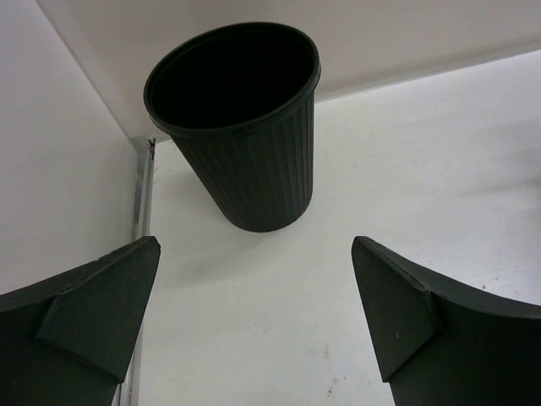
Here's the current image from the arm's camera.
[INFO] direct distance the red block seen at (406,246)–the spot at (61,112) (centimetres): Red block not found
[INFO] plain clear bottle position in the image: Not in frame
[INFO] farther object (the spot at (453,128) | the spot at (17,187)): spot at (453,128)
[INFO] closest between the spot at (301,248) and the spot at (16,278): spot at (16,278)
[INFO] depth reading for the metal strip (centimetres): 72.1
